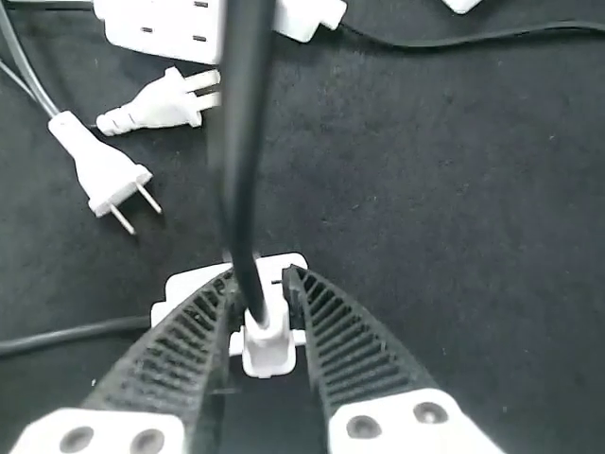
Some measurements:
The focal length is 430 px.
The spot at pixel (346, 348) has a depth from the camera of 9.4 centimetres.
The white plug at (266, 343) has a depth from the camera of 11.6 centimetres.
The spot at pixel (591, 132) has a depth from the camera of 18.1 centimetres.
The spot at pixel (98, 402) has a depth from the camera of 8.0 centimetres.
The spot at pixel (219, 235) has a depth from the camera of 16.5 centimetres.
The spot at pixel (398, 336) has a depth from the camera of 16.0 centimetres.
